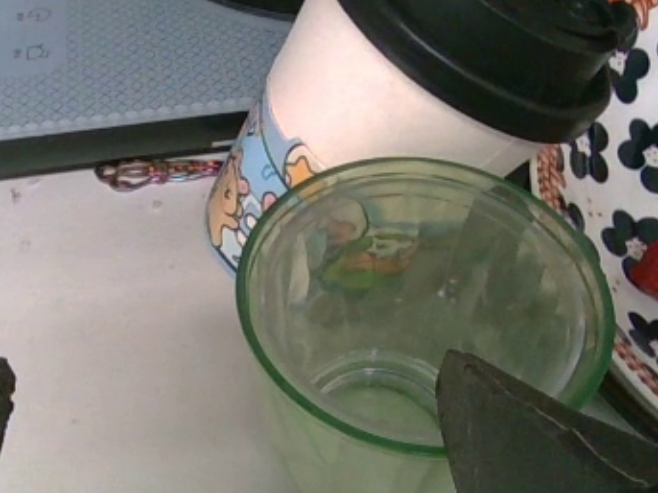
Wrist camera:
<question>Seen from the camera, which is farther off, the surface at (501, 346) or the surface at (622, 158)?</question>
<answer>surface at (622, 158)</answer>
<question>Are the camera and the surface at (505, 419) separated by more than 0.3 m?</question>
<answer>No</answer>
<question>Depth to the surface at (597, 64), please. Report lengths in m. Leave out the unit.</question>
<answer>0.196</answer>
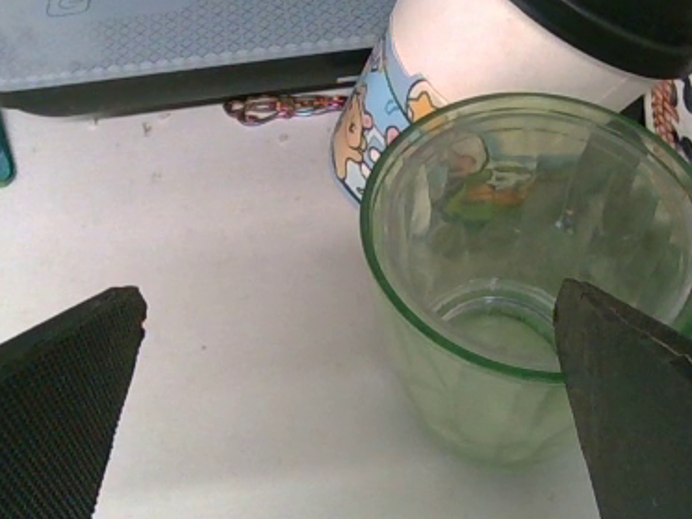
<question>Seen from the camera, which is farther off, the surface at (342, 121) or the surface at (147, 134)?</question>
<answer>surface at (147, 134)</answer>
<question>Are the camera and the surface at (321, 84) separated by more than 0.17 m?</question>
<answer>Yes</answer>
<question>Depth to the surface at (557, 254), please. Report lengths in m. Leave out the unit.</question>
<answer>0.224</answer>
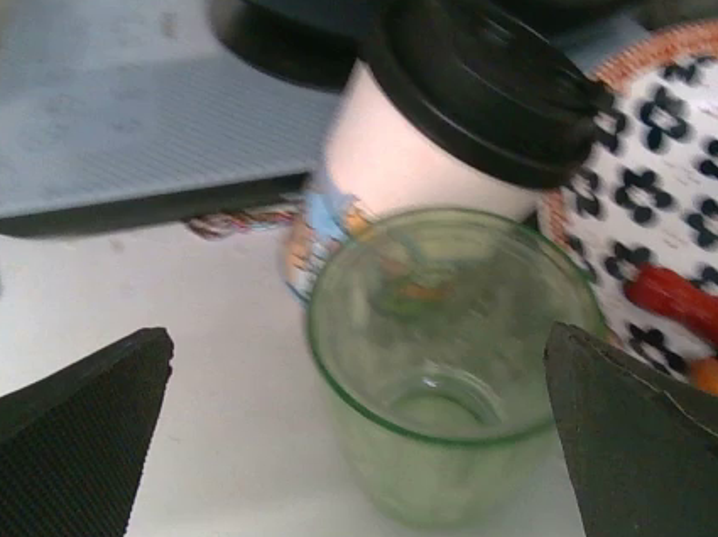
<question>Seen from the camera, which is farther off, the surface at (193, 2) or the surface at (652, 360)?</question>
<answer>surface at (193, 2)</answer>
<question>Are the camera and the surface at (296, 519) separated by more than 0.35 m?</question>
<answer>No</answer>
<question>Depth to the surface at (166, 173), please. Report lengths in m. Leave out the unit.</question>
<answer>0.288</answer>
